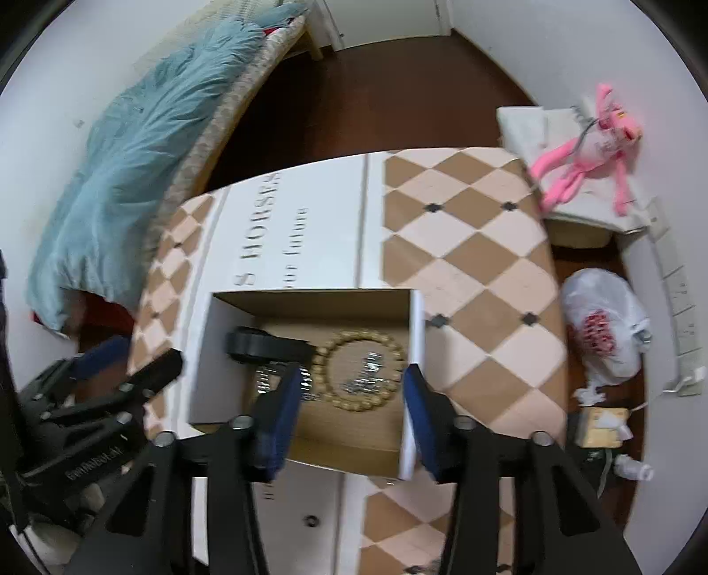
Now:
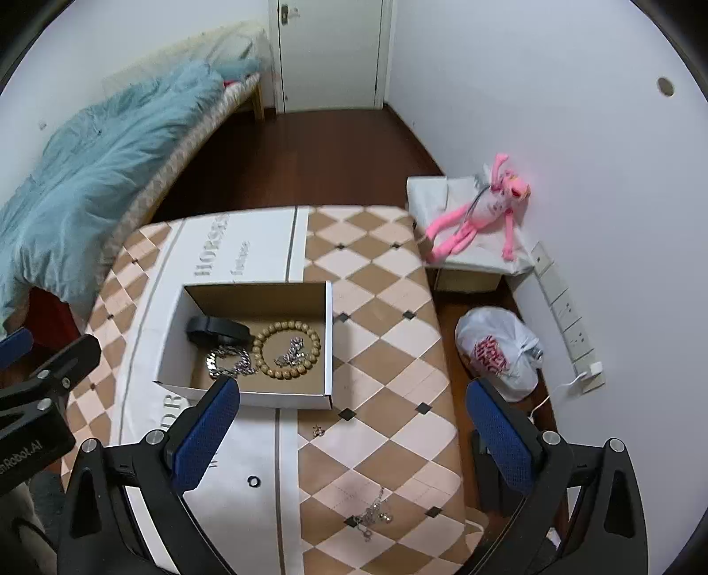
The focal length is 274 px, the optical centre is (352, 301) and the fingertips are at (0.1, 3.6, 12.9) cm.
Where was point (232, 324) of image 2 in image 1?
[282, 342]
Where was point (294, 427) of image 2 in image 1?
[363, 476]
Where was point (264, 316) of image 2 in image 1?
[329, 320]
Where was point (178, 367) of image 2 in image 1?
[218, 391]
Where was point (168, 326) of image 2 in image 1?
[198, 349]
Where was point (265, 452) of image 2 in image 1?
[328, 493]
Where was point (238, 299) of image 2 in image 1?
[292, 303]
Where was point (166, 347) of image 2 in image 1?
[199, 374]
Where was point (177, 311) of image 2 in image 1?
[207, 329]
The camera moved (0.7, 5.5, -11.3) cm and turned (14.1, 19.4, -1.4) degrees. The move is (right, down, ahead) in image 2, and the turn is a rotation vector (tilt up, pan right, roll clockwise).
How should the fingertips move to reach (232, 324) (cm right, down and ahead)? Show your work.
In image 1: (282, 342)
Lens distortion: small
Corrected for the turn = (282, 342) rotated by (-14.1, -19.4, 1.4) degrees = (155, 426)
Disparity in y = 426 - 324 = 102 px
Pixels from centre = 426 - 301 = 125 px
Depth = (focal length × move down - pixels from centre × move ahead) / disparity = (274 × 5.5 - 125 × (-11.3)) / 102 = (1507 - (-1412.5)) / 102 = 2919.5 / 102 = 28.6 cm
Right of the camera ≈ -13.4 cm
Down from the camera ≈ 2.6 cm
Offset = (right, down, depth) - fingertips = (-13.4, 2.6, 28.6) - (0.1, 3.6, 12.9) = (-13.5, -1.0, 15.7) cm
Between the fingers? no
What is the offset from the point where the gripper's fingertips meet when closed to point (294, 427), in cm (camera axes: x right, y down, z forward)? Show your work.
In image 1: (363, 476)
Lens distortion: too large to triangulate
Depth by eye ≈ 26.7 cm
Right of the camera ≈ -6.2 cm
Down from the camera ≈ 13.5 cm
Offset = (right, down, depth) - fingertips = (-6.2, 13.5, 26.7) - (0.1, 3.6, 12.9) = (-6.3, 9.9, 13.8) cm
Between the fingers? no
